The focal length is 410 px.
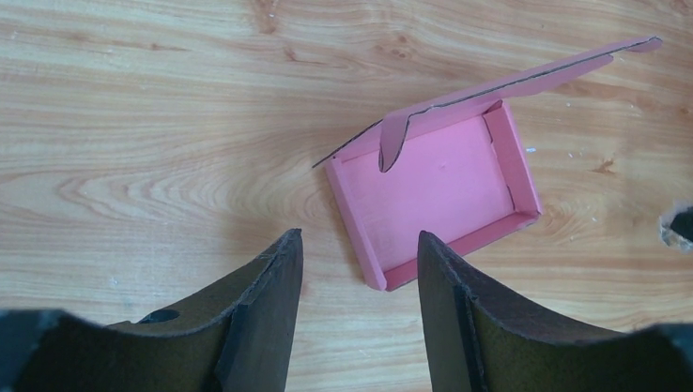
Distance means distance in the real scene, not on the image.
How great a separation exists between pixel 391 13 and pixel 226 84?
121 mm

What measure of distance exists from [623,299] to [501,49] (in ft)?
0.724

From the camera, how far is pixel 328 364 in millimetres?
247

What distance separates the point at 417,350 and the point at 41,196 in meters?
0.231

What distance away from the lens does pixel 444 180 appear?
0.275m

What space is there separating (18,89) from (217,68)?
0.323 ft

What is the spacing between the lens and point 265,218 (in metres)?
0.242

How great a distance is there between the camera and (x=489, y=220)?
28.2 cm

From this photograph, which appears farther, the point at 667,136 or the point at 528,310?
the point at 667,136

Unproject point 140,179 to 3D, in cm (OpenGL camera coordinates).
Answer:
(-11.2, 0.9, -22.5)

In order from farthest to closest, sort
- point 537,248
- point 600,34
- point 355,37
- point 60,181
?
point 600,34 > point 537,248 > point 355,37 > point 60,181

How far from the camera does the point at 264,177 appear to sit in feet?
0.798

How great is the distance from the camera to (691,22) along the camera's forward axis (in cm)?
35.6

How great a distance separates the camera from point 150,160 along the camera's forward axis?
227mm

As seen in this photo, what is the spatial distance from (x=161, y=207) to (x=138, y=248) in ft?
0.081

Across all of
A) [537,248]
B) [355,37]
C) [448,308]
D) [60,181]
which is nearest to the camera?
[448,308]

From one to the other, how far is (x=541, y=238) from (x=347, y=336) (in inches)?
6.31

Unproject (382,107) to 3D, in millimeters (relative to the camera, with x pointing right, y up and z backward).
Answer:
(24, 59, -267)

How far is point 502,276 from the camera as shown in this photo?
285 millimetres

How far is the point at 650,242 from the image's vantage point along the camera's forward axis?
32.6 centimetres

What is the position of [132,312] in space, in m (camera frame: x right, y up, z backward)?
(-0.114, -0.062, -0.220)

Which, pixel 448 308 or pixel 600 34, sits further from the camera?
pixel 600 34

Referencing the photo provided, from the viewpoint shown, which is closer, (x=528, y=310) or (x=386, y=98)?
(x=528, y=310)
